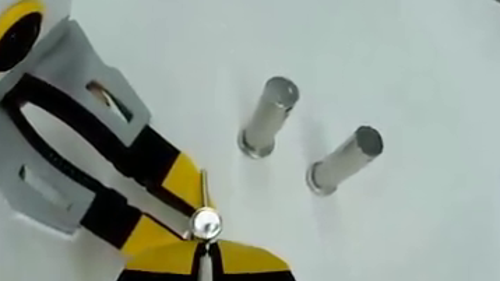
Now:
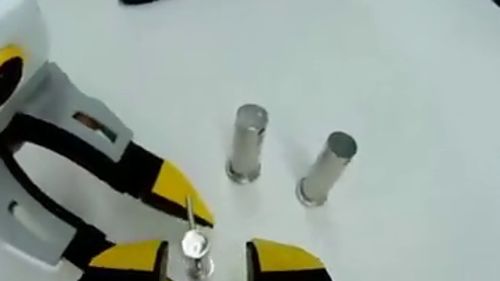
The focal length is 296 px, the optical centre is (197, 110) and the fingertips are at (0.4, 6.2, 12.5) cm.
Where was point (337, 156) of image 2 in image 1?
[362, 151]
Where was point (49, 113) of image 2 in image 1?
[62, 80]
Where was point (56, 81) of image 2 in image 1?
[74, 43]
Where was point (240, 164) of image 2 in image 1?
[255, 137]
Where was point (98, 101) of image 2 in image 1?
[117, 71]
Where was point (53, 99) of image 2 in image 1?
[69, 64]
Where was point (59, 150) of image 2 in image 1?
[70, 122]
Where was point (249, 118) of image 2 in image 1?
[277, 92]
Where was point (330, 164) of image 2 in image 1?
[351, 157]
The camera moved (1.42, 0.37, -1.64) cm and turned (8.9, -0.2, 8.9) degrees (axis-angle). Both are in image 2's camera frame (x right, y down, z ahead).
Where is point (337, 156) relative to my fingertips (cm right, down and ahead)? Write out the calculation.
Same point in image 1: (362, 151)
Lens distortion: too large to triangulate
Estimated depth ~ 15.3 cm
Right of the camera ~ 7.9 cm
Down from the camera ~ 2.6 cm
From the fingertips = (right, down, depth) - fingertips = (7.9, 2.6, 15.3) - (0.4, 6.2, 12.5) = (7.5, -3.6, 2.8) cm
Would closing now pinch that exact spot? no
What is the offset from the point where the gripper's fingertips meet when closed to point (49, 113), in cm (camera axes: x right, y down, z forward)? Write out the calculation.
Same point in image 1: (62, 80)
Lens distortion: too large to triangulate
Estimated depth ~ 13.8 cm
Right of the camera ~ -7.6 cm
Down from the camera ~ 0.2 cm
From the fingertips = (right, down, depth) - fingertips = (-7.6, 0.2, 13.8) - (0.4, 6.2, 12.5) = (-8.0, -6.0, 1.3) cm
Would closing now pinch that exact spot? no
